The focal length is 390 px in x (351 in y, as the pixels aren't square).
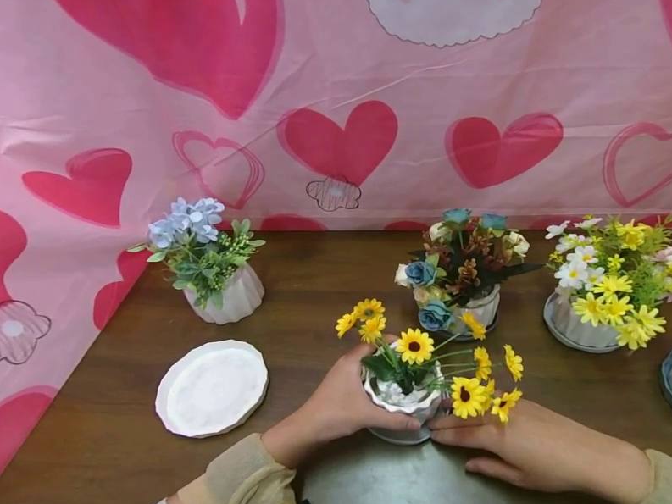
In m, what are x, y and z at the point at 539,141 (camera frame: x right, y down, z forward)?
(0.276, -0.167, 0.508)

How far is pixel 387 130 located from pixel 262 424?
0.439 metres

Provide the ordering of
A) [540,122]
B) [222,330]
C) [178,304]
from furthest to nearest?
[178,304] → [222,330] → [540,122]

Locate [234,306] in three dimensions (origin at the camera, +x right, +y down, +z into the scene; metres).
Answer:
(-0.144, 0.086, 0.583)

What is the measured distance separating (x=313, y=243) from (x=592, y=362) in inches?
18.60

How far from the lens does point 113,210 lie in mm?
637

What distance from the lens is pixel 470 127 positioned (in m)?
0.501

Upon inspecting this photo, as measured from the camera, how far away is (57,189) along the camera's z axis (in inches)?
22.10

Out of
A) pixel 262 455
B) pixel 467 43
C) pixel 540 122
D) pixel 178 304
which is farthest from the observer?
pixel 178 304

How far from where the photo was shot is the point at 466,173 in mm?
558

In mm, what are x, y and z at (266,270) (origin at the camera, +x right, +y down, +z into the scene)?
(-115, 35, 681)

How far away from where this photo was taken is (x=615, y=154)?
1.646 ft

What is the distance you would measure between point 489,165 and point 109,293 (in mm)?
609

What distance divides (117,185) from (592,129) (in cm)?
67.5

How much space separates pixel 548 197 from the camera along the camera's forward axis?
22.74 inches

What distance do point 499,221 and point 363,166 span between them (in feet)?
0.724

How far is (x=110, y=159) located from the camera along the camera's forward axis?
0.592 m

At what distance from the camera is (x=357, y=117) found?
503mm

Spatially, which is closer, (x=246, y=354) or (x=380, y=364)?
(x=380, y=364)

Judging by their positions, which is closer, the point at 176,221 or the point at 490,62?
the point at 490,62

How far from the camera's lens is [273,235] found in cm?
74.3

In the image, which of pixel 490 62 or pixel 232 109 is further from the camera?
pixel 232 109

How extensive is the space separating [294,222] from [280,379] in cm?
30.5
